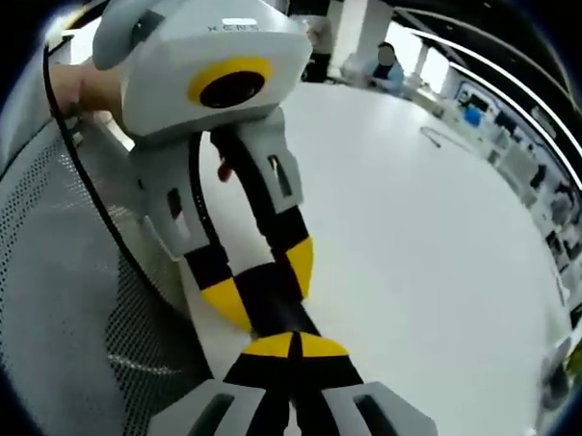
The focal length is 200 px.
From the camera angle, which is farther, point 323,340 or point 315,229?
point 315,229

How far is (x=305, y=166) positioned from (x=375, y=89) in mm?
2214

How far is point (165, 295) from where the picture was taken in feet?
0.429

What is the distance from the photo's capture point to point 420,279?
6.80 inches

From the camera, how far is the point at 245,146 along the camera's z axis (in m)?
0.109

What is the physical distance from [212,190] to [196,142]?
0.123 meters

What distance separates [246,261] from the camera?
0.542 feet

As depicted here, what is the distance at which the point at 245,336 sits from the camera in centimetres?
12.6

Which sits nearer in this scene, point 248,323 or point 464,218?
point 248,323

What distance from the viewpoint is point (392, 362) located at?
4.69 inches

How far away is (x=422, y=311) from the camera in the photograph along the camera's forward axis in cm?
15.0

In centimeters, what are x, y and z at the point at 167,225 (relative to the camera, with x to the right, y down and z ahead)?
(-6.4, 0.3, 9.1)

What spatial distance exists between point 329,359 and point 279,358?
0.021 m

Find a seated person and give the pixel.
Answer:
(383, 63)

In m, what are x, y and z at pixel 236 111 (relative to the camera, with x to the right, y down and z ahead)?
(-0.025, -0.050, 0.083)

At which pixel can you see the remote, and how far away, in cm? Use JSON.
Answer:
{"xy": [272, 310], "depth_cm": 12.7}

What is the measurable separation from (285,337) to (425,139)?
0.609 m

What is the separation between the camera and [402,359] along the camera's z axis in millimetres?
120

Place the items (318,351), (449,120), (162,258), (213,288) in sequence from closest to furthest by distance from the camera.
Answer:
(318,351), (213,288), (162,258), (449,120)
